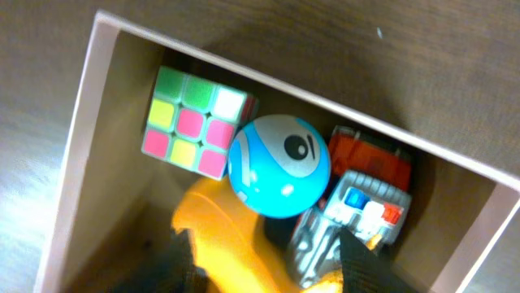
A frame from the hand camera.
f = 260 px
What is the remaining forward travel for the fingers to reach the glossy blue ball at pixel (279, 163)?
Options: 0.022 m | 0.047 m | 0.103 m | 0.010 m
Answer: 0.047 m
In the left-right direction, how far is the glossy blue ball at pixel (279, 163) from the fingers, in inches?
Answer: 0.4 in right
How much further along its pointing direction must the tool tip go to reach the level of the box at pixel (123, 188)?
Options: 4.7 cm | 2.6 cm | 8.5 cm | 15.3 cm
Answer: 8.5 cm
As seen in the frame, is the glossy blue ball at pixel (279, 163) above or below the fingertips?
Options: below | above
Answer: above
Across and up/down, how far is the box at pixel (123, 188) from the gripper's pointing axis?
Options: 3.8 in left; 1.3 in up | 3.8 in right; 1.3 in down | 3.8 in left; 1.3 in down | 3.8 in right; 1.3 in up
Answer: 3.8 in left; 1.3 in down
